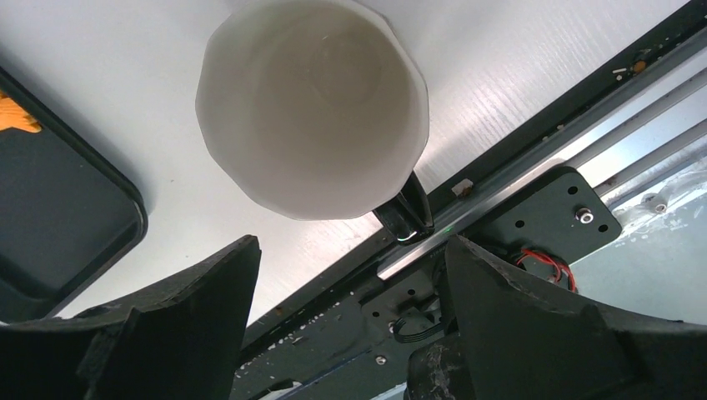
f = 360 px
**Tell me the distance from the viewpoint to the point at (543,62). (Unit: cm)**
Approximately 20.8 centimetres.

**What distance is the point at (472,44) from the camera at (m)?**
Approximately 0.208 metres.

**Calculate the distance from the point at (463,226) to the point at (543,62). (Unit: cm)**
Approximately 11.8 centimetres.

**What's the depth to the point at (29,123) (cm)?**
Approximately 25.6 centimetres.

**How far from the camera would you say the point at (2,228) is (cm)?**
Approximately 32.0 centimetres.

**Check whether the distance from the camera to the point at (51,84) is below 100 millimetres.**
No.

